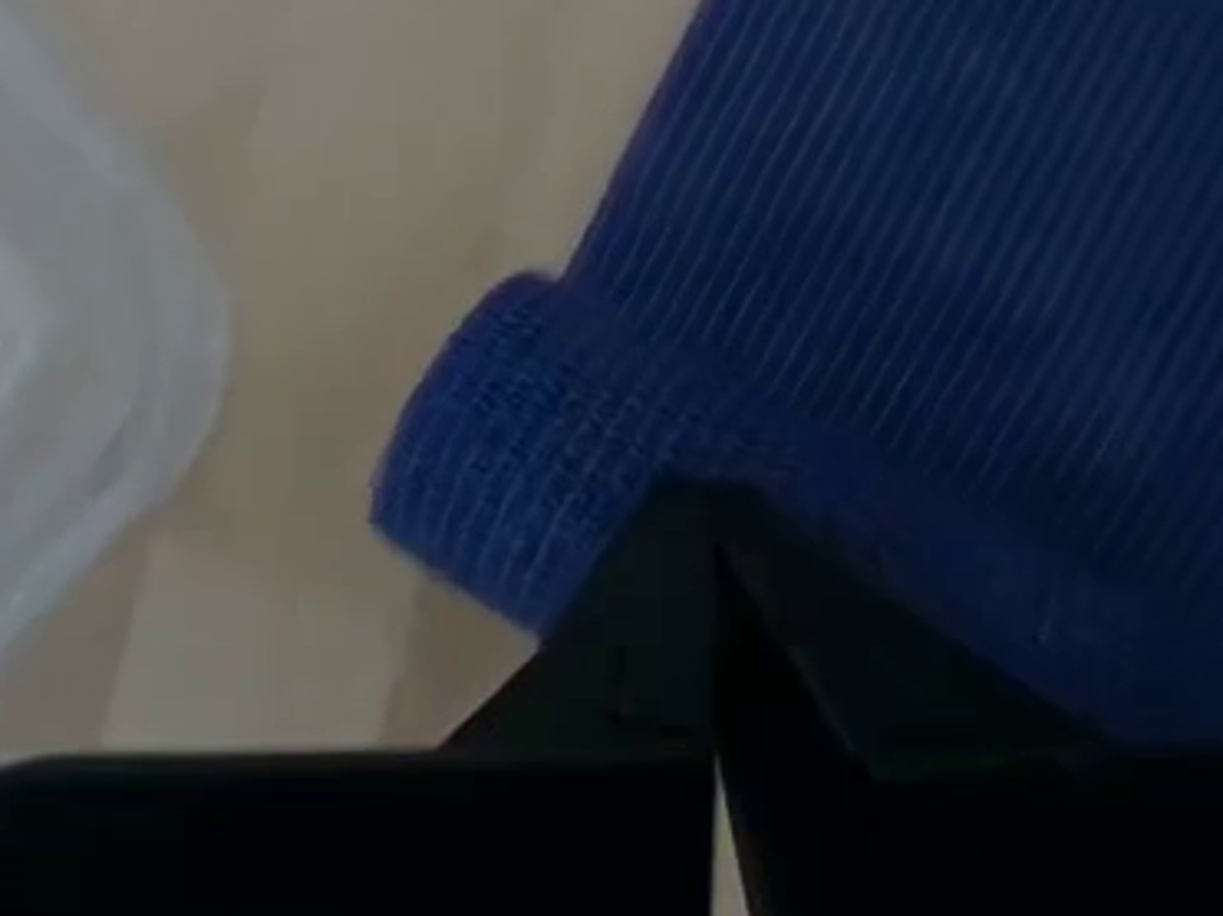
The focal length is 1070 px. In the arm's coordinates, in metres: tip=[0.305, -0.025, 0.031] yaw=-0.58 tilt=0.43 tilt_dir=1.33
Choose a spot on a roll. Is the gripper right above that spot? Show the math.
Roll: pixel (509, 462)
Spot straight below the gripper: (728, 510)
Offset right in the picture ~ -0.022 m
Offset up in the picture ~ 0.007 m
Picture right, in the arm's axes = (cos(yaw), sin(yaw)) = (cos(-0.58), sin(-0.58)) = (0.836, -0.548)
Picture up, in the arm's axes = (-sin(yaw), cos(yaw)) = (0.548, 0.836)
Move = offset right * picture right + offset up * picture up = -0.022 * (0.836, -0.548) + 0.007 * (0.548, 0.836) = (-0.015, 0.018) m
Goal = tip + move = (0.305, -0.025) + (-0.015, 0.018) = (0.290, -0.007) m
Length of the move = sqrt((-0.015)**2 + 0.018**2) = 0.023 m
Lined up (within 0.02 m)? 0.023 >= 0.02, so no
